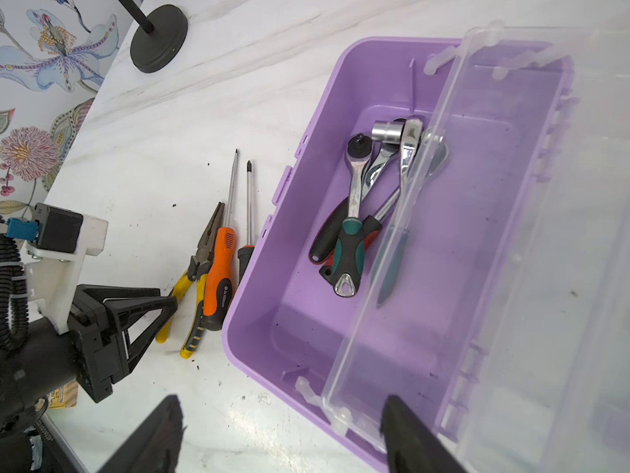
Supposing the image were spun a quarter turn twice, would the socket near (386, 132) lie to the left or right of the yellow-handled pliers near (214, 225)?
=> left
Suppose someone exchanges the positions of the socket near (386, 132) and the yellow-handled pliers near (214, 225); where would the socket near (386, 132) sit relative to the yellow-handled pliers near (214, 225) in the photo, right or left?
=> left
